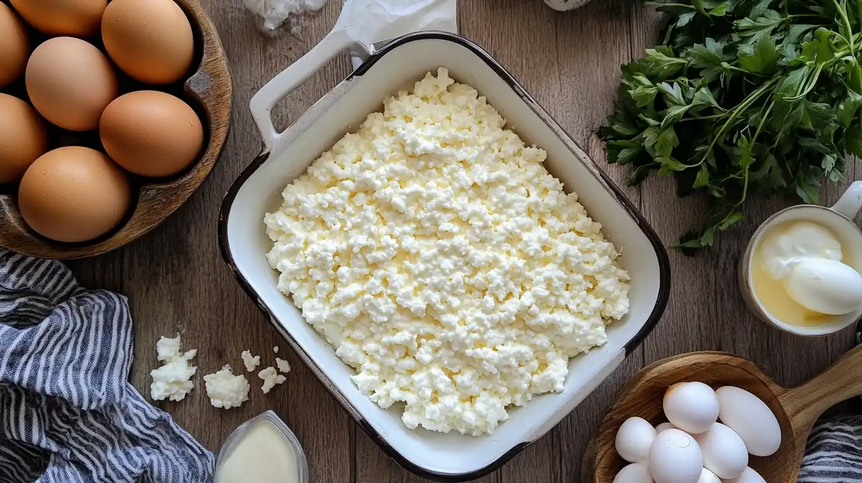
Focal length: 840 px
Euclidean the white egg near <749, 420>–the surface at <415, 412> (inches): 7.2
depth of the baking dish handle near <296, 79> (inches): 17.1
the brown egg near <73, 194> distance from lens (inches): 16.5
